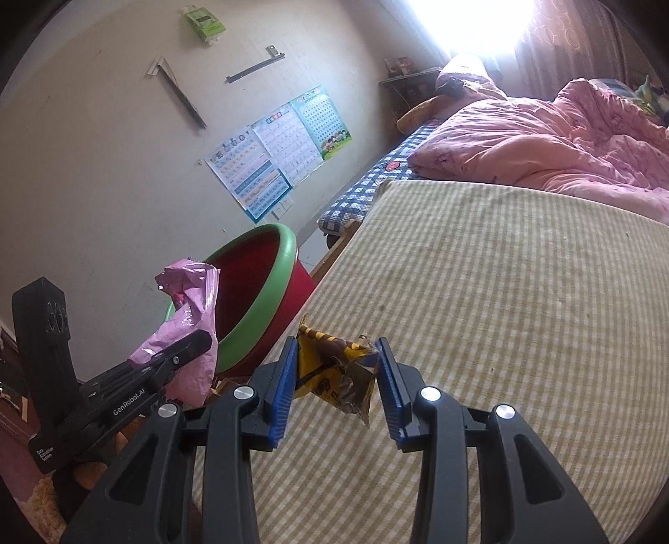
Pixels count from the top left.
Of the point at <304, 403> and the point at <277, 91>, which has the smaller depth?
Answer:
the point at <304, 403>
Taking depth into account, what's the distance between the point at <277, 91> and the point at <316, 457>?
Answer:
7 feet
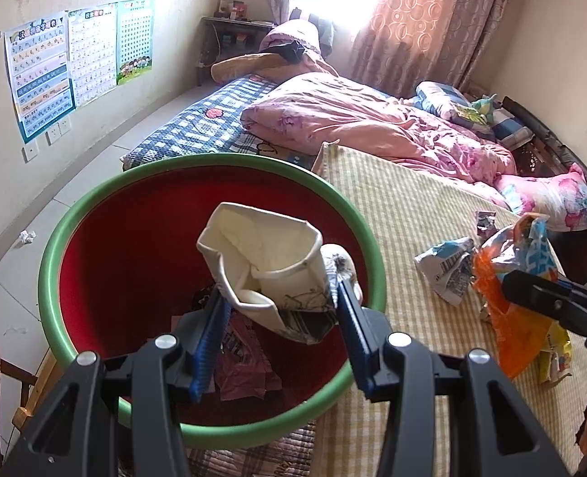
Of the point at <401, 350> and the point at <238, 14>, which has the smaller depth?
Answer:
the point at <401, 350>
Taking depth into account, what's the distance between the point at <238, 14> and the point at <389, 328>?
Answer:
10 feet
